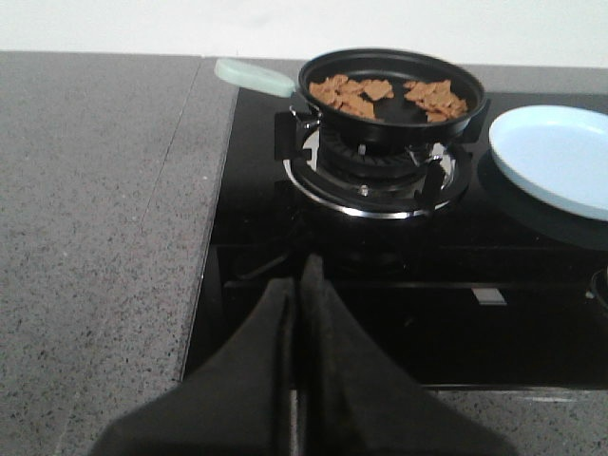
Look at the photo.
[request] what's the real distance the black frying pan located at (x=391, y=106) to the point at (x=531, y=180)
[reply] 0.138 meters
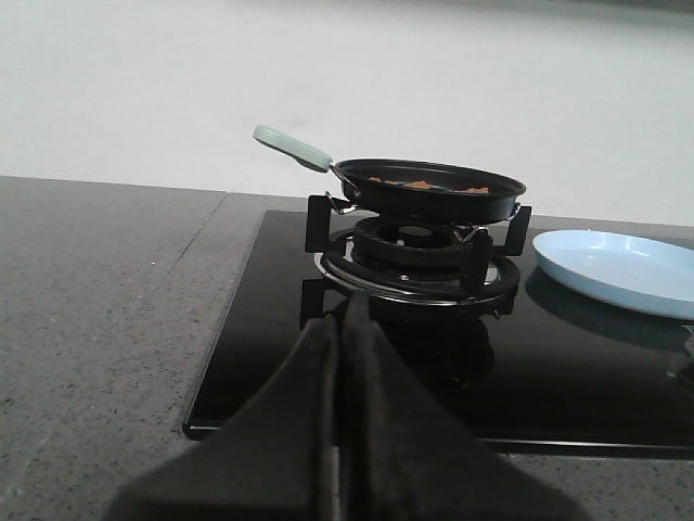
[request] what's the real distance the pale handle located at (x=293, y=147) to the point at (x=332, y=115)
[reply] 0.334 meters
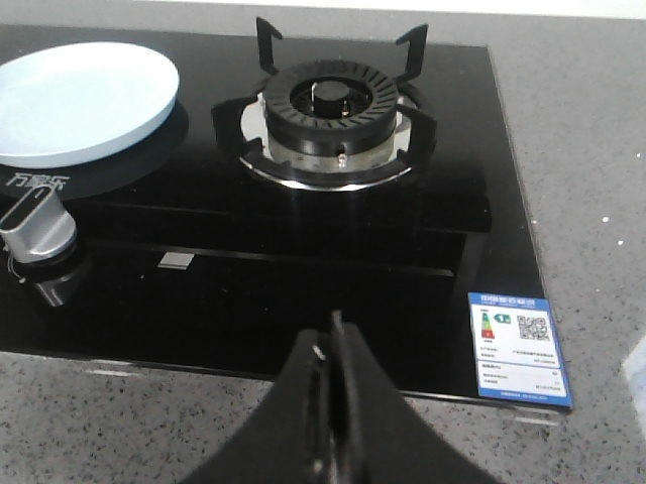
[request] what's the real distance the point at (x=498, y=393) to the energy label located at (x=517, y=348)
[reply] 0.031 meters
